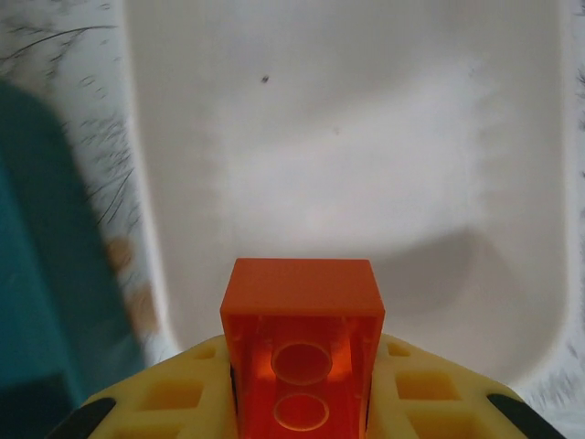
The camera is separated from pixel <293, 138> by 19.6 cm.
Measured from the camera, the orange brick @ <302, 341> is 6.7 cm away.
In this image, the depth of pixel <328, 69> is roughly 19.0 cm.
In this image, the depth of pixel <481, 370> is roughly 19.9 cm.
Measured in 3D, the distance from pixel <37, 269> to the orange brick @ <302, 341> is 14.3 cm.
The camera is separated from pixel <37, 269> by 15.4 cm.
The straight-line distance between pixel <144, 391> and pixel <328, 69> is 17.4 cm.
